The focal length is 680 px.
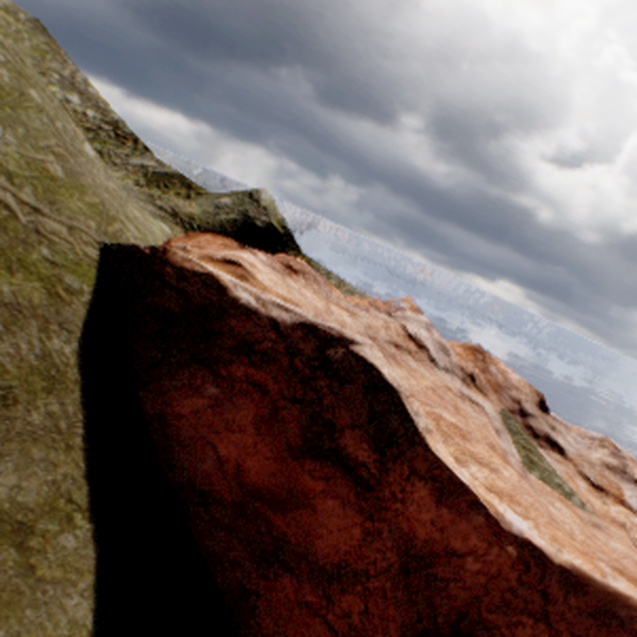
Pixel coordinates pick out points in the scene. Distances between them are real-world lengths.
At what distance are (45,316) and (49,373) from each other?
190cm

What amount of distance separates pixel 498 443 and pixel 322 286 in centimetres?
1044

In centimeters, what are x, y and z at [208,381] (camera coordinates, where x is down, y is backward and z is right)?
(212, -2122, -332)

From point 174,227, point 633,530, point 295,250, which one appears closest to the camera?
point 633,530

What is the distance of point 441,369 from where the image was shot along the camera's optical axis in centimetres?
3184

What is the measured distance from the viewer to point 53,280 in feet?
70.6

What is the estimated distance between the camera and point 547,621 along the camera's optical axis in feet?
61.0

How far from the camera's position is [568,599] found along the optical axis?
18594mm

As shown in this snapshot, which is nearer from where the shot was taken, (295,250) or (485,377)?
(485,377)

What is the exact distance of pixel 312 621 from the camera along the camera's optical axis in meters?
18.0

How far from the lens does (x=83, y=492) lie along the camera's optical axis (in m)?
18.2

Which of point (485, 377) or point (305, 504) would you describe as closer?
point (305, 504)

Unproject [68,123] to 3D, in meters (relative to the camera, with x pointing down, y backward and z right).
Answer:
(-6.91, -27.60, -9.14)

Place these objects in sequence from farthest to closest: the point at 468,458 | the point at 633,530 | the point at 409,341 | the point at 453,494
the point at 633,530, the point at 409,341, the point at 468,458, the point at 453,494

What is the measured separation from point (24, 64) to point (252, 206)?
19.4 meters

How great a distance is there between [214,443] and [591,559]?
40.2ft

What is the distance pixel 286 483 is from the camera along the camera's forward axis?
19869mm

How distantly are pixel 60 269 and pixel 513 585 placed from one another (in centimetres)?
1658

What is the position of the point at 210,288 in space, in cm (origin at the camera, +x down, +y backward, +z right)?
(-75, -2241, -335)

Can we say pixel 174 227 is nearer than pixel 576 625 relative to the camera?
No

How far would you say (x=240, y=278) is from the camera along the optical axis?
24.2m

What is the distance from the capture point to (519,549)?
18.1 meters

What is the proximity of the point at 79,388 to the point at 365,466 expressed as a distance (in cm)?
853
